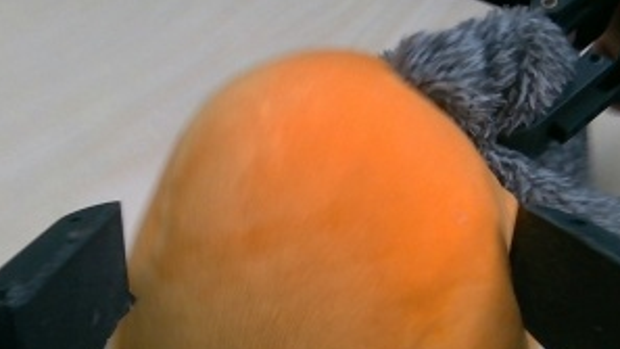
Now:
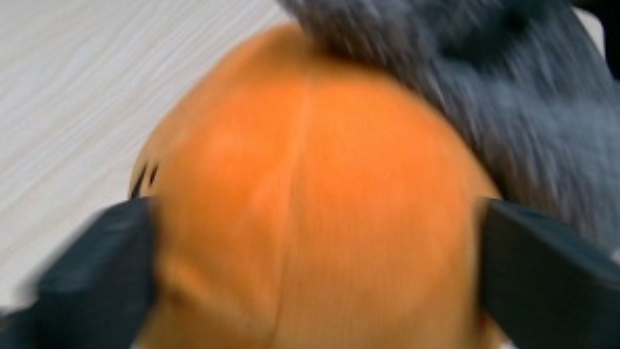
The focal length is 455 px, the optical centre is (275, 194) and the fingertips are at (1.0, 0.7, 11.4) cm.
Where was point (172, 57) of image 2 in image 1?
[250, 27]
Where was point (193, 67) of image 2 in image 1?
[271, 41]
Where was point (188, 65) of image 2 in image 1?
[267, 38]
